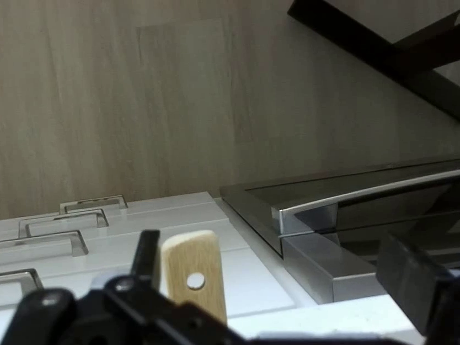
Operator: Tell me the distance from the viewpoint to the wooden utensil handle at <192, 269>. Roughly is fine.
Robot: Depth: 177 millimeters.
